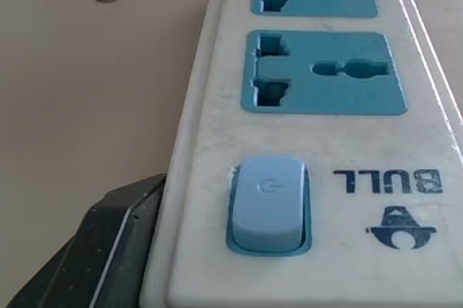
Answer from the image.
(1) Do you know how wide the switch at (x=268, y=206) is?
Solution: Approximately 0.4 in.
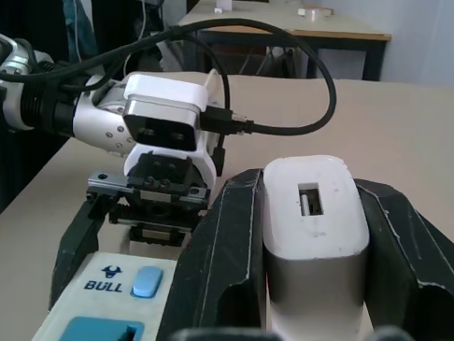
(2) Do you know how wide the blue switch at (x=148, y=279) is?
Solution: Approximately 0.5 in.
